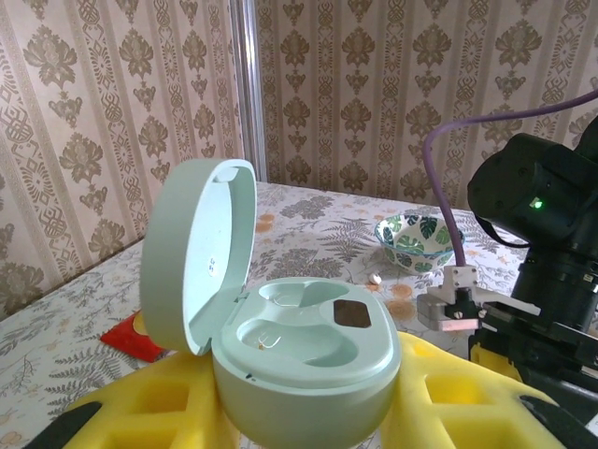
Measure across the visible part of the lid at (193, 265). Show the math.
Physical span: about 4.3 cm
Endpoints: (177, 350), (214, 160)
Span in pixels = sqrt((214 - 177)^2 + (350 - 160)^2) = 194 px
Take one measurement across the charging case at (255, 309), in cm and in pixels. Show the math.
Physical span: about 6.3 cm
Endpoints: (156, 204), (371, 432)
Span in pixels = sqrt((371 - 156)^2 + (432 - 204)^2) = 313 px
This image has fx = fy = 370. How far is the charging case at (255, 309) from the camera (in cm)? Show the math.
Depth = focal length * physical span / span in pixels = 370 * 6.3 / 313 = 7.4 cm
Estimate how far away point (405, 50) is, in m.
0.690
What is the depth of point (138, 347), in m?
0.390
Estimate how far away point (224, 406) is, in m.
0.076
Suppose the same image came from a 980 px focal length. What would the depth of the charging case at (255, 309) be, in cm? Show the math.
Depth = focal length * physical span / span in pixels = 980 * 6.3 / 313 = 19.7 cm
